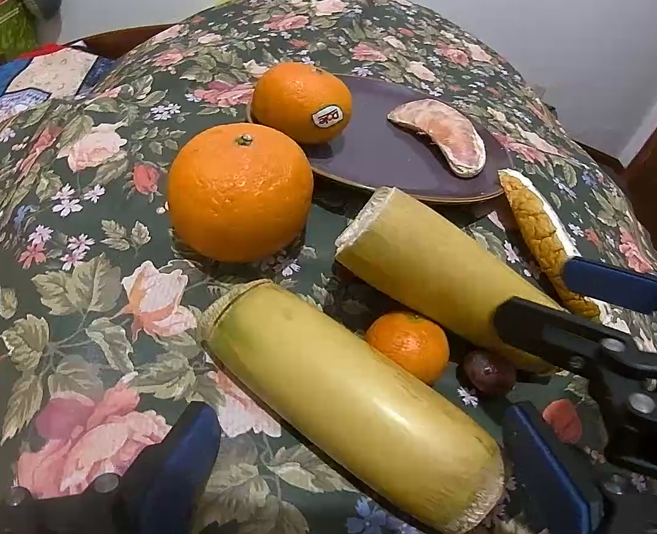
In the actual world, the floral cloth near (76, 287) is how far from point (595, 366)?
1. 7.4 inches
2. 4.7 inches
Answer:
1
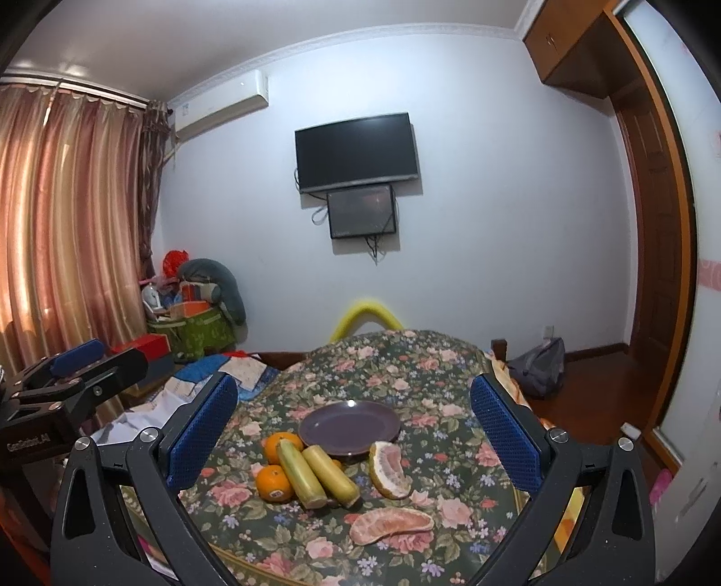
In the actual world, the empty purple plate near (349, 427) is how far from the grey bag near (540, 366)?
1. 23.7 inches
2. 51.7 inches
Answer:
2
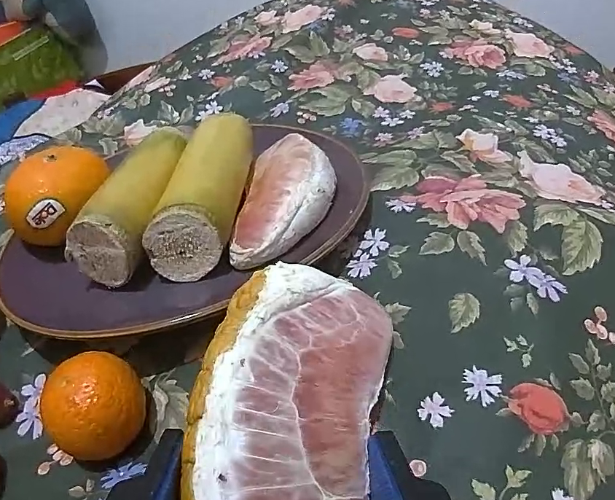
In the actual world, the plate near (157, 303) is how far from the peeled pomelo segment near (284, 201)?
1. 12.6 inches
2. 2.6 inches
3. 1.2 inches
4. 5.8 inches
Answer:
2
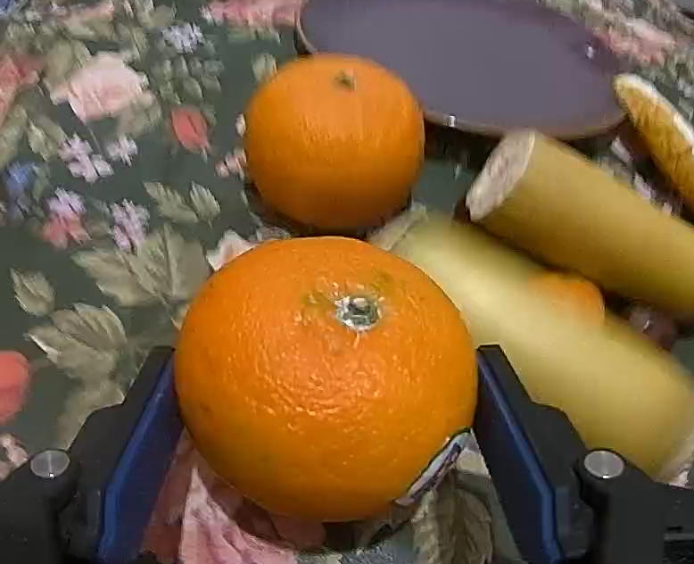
In the actual world, point (481, 491) is how far from the empty purple plate near (460, 49)?
1. 25.5 inches
2. 15.8 inches
3. 41.0 inches
4. 9.8 inches
Answer:
4
